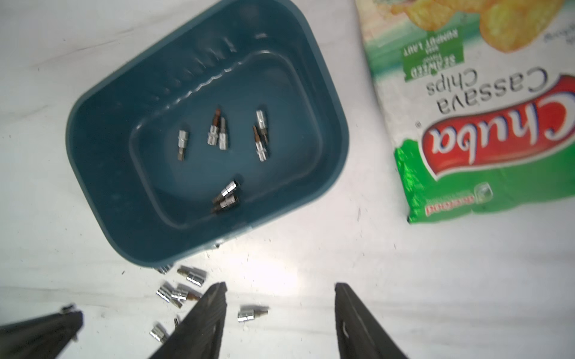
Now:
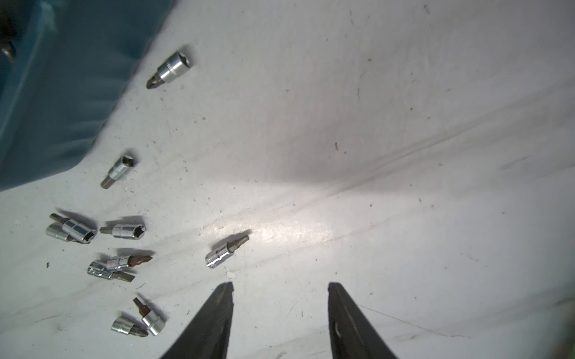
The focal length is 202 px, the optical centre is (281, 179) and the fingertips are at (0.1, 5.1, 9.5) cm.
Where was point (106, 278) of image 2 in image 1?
[166, 300]
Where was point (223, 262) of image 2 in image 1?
[247, 321]
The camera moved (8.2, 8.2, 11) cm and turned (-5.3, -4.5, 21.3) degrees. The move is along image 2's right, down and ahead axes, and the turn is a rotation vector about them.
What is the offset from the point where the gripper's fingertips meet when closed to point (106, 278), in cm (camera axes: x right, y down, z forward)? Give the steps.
Match in image 1: (166, 300)
Lens distortion: small
Without the rotation = (166, 300) rotated by (5.3, 4.5, -21.3) degrees = (235, 300)
Parallax in x = 235 - 106 = 129 px
Pixels from centre = 235 - 281 = -46 px
Depth = (focal length * move right - pixels from centre * move ahead) / parallax = (202 * 8.2 - (-46) * 11) / 129 = (1656.4 - (-506)) / 129 = 2162.4 / 129 = 16.8 cm
Right of the camera ≈ -14.6 cm
Down from the camera ≈ 7.7 cm
Offset = (right, down, depth) - fingertips = (-14.6, 7.7, 16.8) - (0.1, 5.1, 9.5) = (-14.7, 2.6, 7.3) cm
Between the fingers? no
